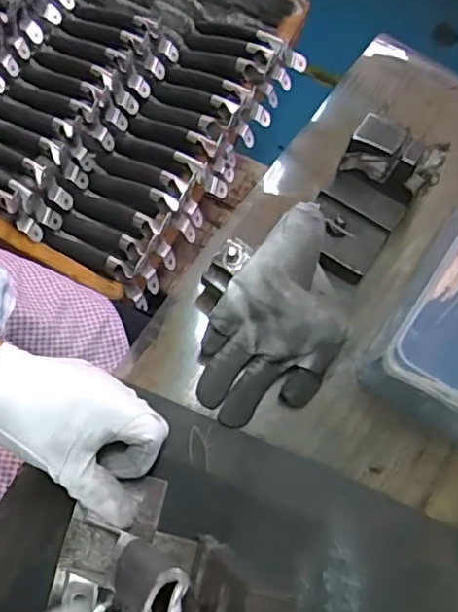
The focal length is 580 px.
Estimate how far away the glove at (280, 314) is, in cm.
39.7
